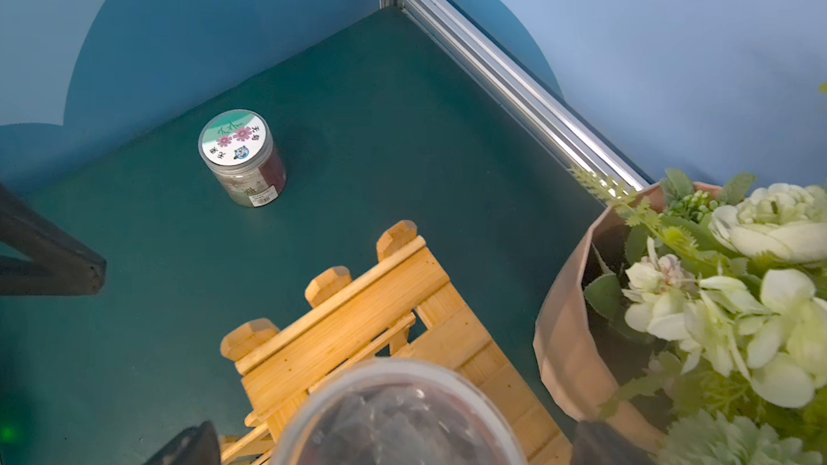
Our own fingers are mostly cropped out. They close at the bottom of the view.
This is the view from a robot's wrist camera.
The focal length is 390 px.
<question>How far in front of the end effector tip, along its axis, is the flower-labelled jar at pixel 238,152? Roughly is fine.</question>
<answer>Still 38 cm.</answer>
<question>left/right distance from the fingertips to the flower-labelled jar at pixel 238,152
Roughly is fine.</question>
<answer>Looks like 18 cm left.</answer>
